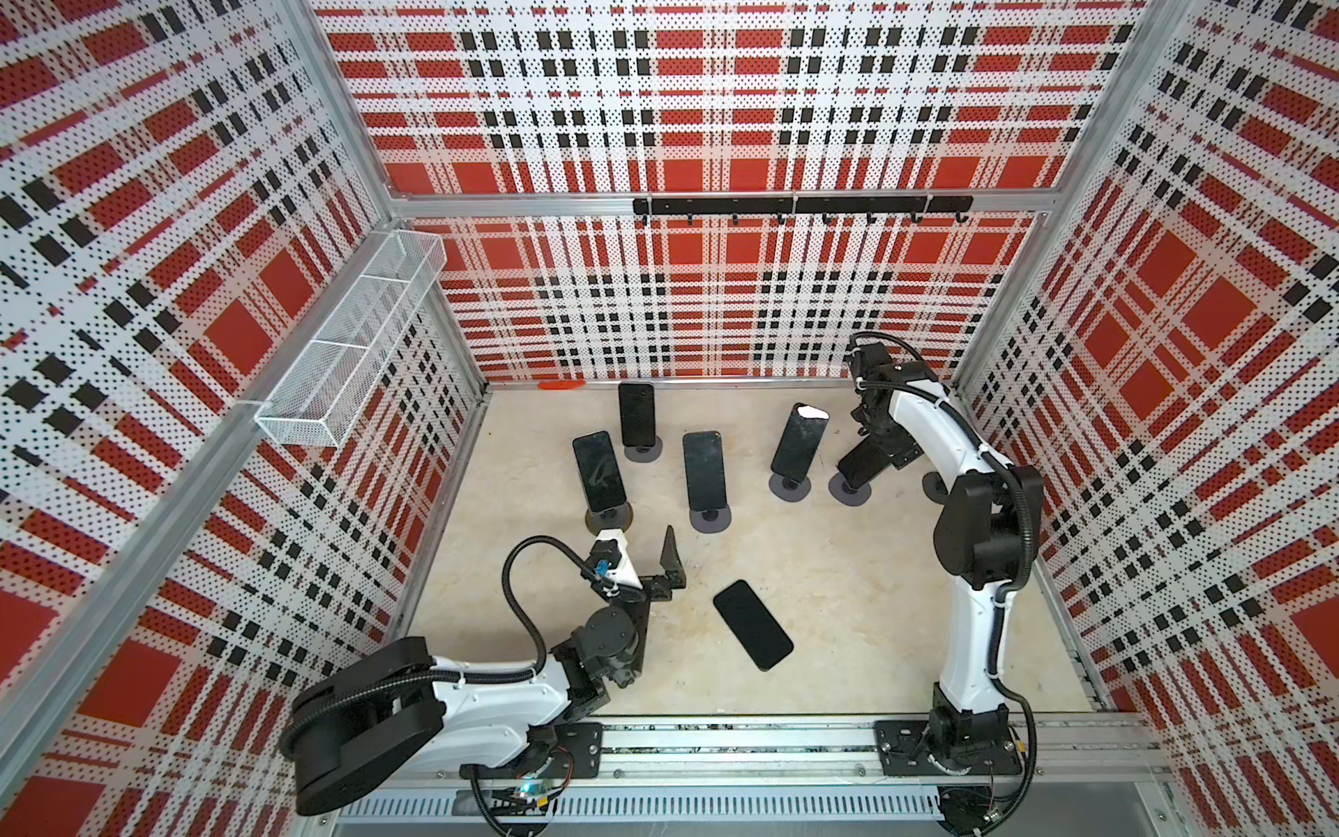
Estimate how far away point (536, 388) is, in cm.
125.7
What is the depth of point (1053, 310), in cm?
95.8
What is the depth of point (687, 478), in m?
0.94
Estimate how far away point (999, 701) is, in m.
0.64
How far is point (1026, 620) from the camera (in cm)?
87.9
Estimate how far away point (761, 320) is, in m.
1.16
